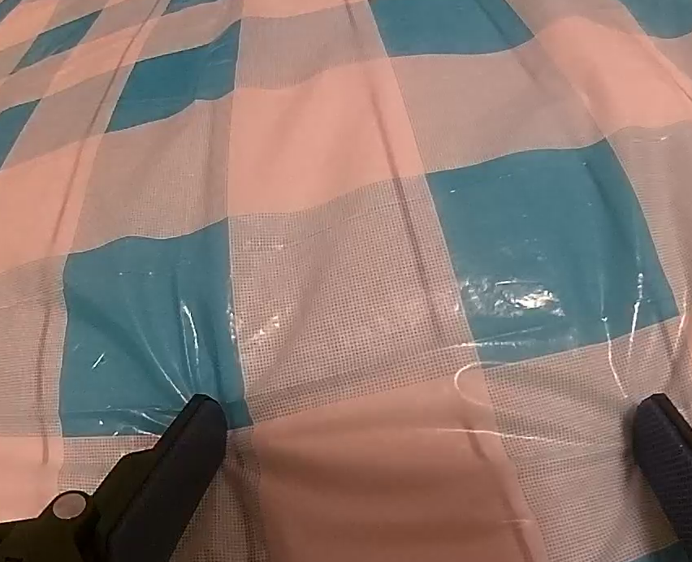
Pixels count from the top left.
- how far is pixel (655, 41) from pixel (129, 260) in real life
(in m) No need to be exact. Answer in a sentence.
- The segment joining pixel (129, 260) and pixel (655, 41) has a length of 0.20 meters.
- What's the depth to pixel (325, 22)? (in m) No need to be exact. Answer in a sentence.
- From where the picture was taken, pixel (325, 22) is about 0.17 meters away.
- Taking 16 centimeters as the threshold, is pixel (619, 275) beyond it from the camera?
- no
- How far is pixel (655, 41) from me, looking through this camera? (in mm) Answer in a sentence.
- Looking through the camera, pixel (655, 41) is about 150 millimeters away.
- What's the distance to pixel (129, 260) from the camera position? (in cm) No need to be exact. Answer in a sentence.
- Pixel (129, 260) lies at roughly 13 centimeters from the camera.
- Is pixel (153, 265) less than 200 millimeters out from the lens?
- yes
